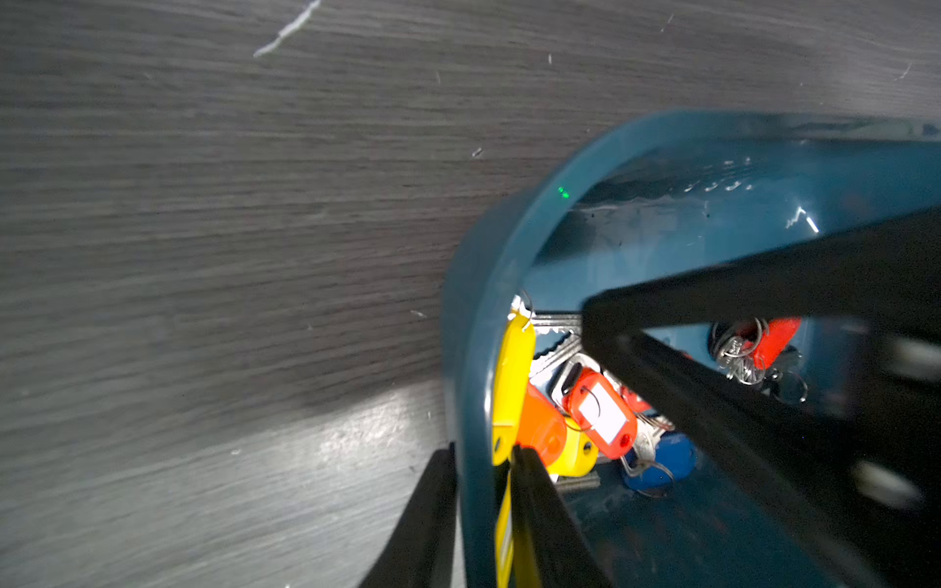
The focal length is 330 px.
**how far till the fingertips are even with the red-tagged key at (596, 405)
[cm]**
3.2cm

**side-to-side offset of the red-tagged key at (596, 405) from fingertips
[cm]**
4.7cm to the right

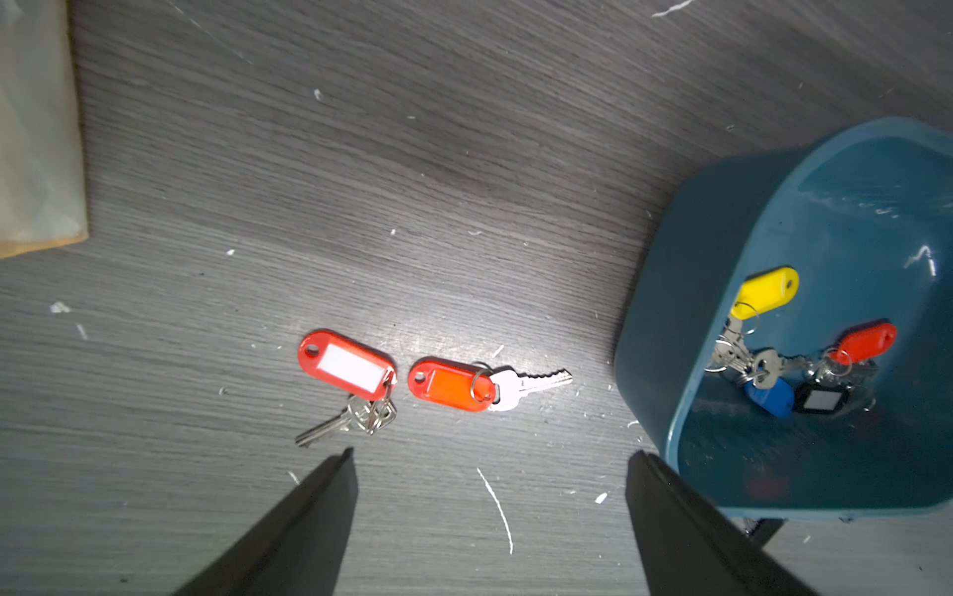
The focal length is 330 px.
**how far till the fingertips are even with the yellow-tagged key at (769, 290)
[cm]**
11.0cm

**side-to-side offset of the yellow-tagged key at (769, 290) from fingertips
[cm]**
16.7cm to the right

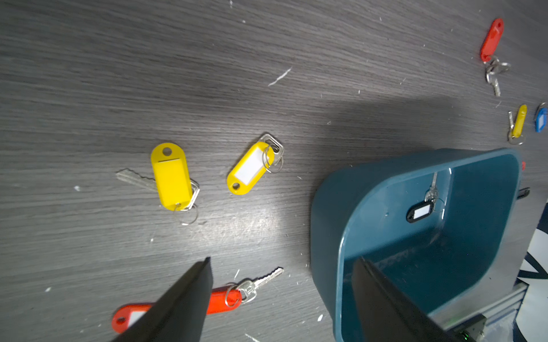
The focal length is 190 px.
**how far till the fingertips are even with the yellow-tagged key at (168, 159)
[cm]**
6.4cm

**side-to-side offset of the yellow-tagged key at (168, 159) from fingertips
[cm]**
8.0cm to the left

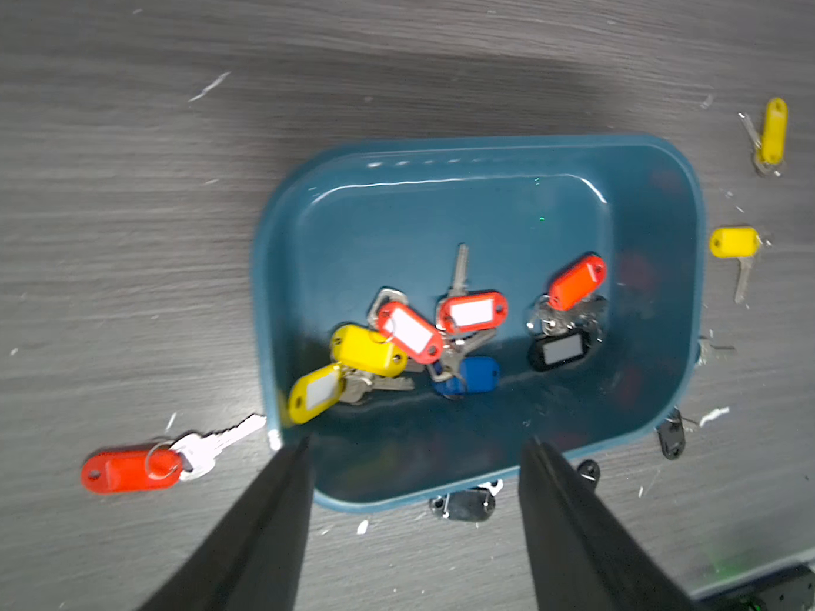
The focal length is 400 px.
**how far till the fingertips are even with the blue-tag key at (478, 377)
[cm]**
13.3cm

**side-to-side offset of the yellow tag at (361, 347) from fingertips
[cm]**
2.5cm to the left

